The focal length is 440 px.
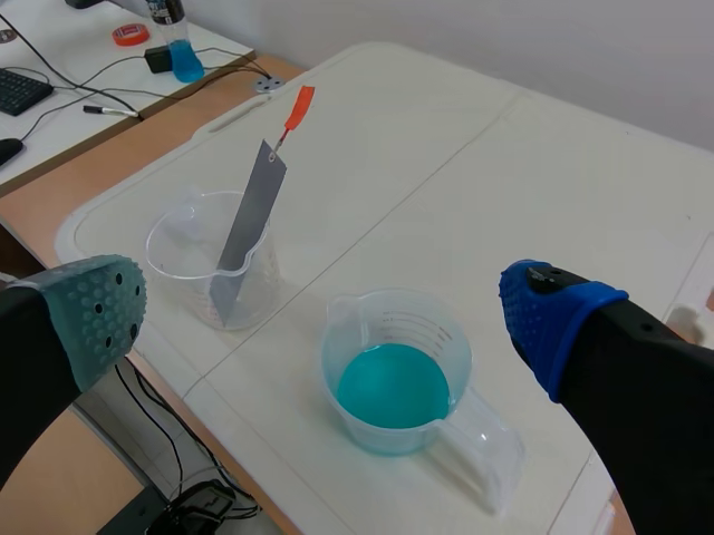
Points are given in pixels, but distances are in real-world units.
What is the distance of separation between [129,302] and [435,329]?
8.52 inches

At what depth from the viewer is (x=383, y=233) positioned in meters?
0.441

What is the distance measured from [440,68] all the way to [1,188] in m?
0.835

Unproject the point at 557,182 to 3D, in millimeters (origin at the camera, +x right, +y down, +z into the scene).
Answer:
(212, -91, 475)

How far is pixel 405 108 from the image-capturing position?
568 millimetres

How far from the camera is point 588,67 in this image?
636 mm

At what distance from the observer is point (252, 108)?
591mm

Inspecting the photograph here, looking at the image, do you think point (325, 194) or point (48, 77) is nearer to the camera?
point (325, 194)

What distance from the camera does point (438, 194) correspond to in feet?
1.547

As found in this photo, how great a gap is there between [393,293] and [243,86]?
0.893m

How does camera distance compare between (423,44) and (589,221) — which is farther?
(423,44)

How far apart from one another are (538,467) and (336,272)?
0.230 m

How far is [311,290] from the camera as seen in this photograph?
0.403m

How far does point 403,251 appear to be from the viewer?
0.427 metres

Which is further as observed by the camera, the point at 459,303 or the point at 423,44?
the point at 423,44

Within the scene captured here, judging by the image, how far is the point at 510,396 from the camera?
0.337m

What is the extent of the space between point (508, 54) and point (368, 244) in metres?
0.480

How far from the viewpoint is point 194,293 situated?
330 millimetres

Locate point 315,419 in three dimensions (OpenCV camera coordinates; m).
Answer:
(-0.037, 0.118, 0.332)

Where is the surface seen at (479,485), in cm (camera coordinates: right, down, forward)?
(8.0, 15.2, 29.8)

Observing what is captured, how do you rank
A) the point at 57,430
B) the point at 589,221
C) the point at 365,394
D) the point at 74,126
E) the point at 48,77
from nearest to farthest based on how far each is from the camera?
the point at 365,394
the point at 589,221
the point at 57,430
the point at 74,126
the point at 48,77

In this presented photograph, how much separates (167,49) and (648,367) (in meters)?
1.188

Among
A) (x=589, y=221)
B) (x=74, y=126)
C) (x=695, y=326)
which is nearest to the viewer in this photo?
(x=695, y=326)
